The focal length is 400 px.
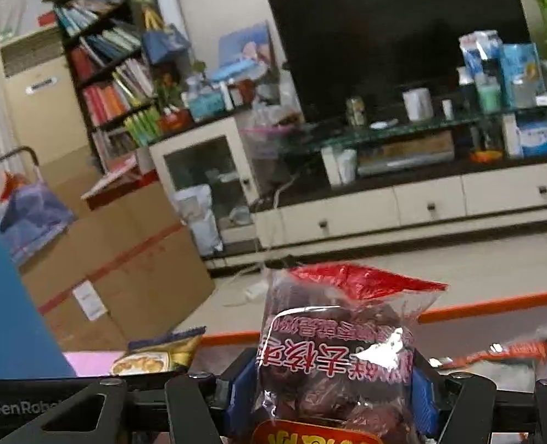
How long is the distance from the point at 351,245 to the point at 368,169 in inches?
11.51

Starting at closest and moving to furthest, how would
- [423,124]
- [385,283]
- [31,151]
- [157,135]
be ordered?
[385,283] < [423,124] < [31,151] < [157,135]

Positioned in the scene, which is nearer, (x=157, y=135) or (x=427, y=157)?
(x=427, y=157)

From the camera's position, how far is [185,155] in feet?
6.116

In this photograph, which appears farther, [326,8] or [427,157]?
[326,8]

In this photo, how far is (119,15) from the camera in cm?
198.3

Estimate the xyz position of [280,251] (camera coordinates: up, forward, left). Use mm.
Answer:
(-119, 1659, -28)

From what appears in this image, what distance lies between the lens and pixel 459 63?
1.419m

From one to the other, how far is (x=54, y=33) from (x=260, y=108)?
1566 millimetres

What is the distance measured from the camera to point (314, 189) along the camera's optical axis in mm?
1604

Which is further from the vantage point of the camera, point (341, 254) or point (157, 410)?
point (341, 254)

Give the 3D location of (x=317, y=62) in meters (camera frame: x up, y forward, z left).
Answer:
(0.694, 1.679, -0.173)

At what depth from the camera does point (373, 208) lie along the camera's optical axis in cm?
145.3

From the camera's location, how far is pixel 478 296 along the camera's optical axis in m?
1.068

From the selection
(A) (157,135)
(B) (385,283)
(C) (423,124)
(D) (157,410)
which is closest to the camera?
(D) (157,410)

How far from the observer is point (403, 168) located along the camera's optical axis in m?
1.445

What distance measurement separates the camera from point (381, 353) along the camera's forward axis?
0.381 feet

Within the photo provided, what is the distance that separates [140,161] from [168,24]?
857 millimetres

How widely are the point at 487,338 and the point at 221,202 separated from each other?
1706mm

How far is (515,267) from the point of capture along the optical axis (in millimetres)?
1131

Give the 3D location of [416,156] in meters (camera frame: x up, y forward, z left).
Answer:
(0.248, 1.421, -0.513)

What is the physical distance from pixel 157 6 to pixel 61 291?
1.628 metres

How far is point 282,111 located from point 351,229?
24.33 inches
